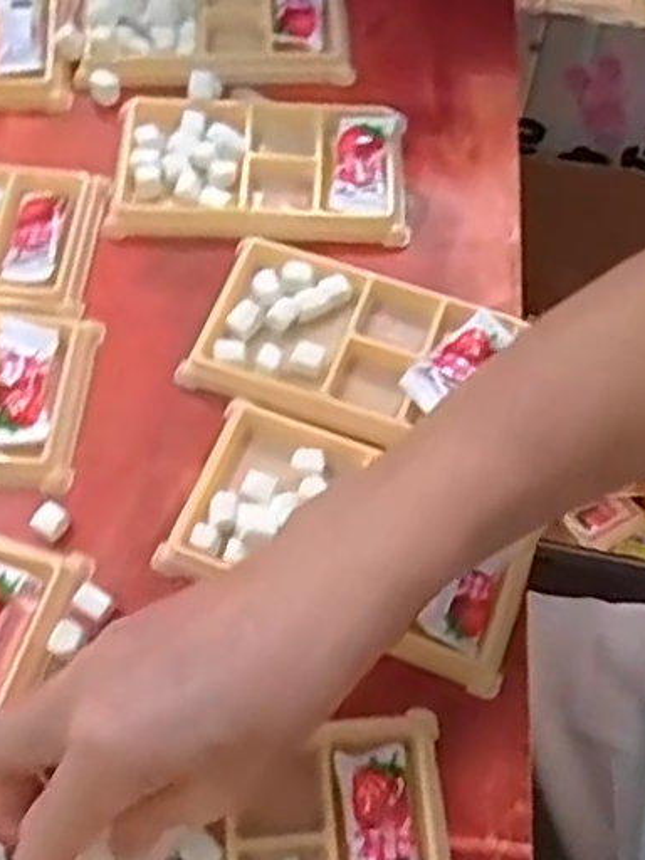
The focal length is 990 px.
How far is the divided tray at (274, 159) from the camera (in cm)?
46.5
